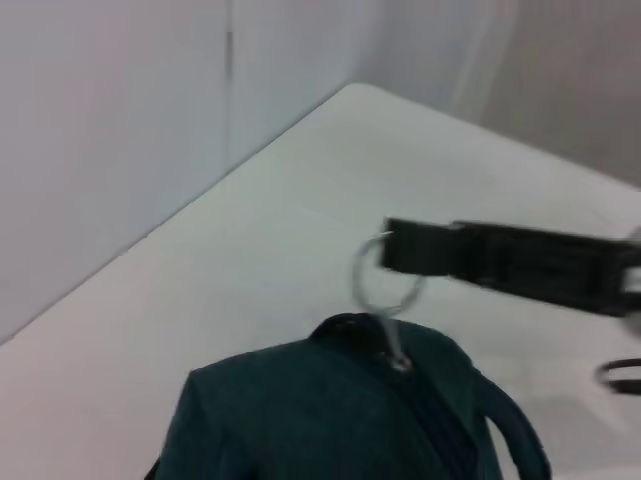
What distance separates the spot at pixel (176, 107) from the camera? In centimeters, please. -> Somewhere near 46.9cm.
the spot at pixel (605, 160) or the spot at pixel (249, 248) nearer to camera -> The closer one is the spot at pixel (249, 248).
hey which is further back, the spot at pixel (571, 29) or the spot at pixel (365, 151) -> The spot at pixel (571, 29) is further.
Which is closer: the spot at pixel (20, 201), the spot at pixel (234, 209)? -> The spot at pixel (20, 201) is closest.
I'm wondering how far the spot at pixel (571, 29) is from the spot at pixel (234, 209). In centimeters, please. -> Just about 78.2cm.
